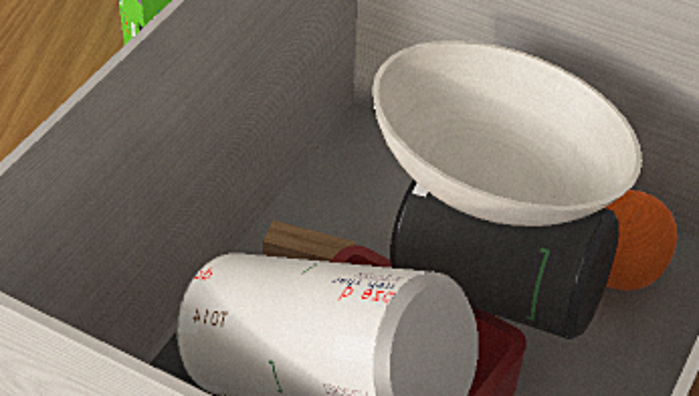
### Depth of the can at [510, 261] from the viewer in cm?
63.3 cm.

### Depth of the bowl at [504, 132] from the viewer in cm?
68.0 cm.

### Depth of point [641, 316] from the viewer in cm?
75.2 cm.

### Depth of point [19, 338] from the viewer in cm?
47.6 cm.

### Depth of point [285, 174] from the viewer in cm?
81.4 cm.

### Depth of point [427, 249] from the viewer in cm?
65.1 cm.

